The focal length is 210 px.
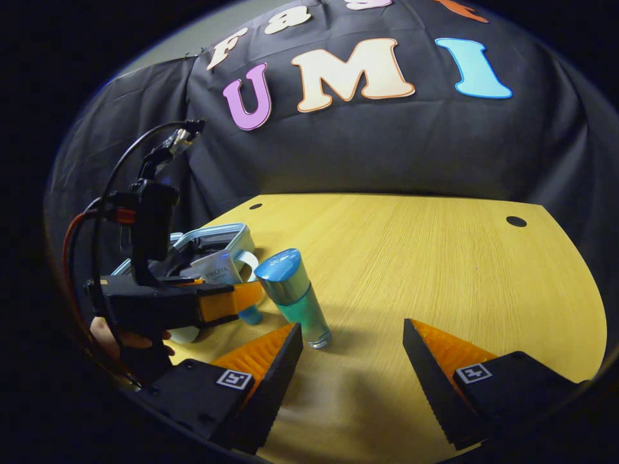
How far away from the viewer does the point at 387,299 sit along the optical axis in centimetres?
25.7

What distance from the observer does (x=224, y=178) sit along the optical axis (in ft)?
3.324

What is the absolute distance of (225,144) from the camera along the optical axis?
0.869m

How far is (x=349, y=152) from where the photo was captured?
614 millimetres

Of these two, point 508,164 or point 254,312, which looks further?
point 508,164

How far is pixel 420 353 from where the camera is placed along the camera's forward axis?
0.300 feet

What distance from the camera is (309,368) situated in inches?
7.49

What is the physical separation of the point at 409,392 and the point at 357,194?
0.642 meters

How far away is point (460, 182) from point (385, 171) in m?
0.237

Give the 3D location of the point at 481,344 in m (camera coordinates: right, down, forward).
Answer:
(0.183, 0.144, 0.136)

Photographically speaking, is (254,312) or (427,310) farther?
(254,312)

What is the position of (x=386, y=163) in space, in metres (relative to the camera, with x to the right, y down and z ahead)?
(0.226, -0.242, 0.574)

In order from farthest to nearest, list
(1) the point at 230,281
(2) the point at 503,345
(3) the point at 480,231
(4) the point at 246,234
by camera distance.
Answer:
(4) the point at 246,234
(3) the point at 480,231
(1) the point at 230,281
(2) the point at 503,345

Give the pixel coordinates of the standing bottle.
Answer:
(296, 296)

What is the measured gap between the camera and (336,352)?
0.669ft

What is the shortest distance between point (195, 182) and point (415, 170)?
1.173 metres

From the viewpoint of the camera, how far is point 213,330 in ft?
0.938

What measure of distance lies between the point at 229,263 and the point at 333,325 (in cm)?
16.3
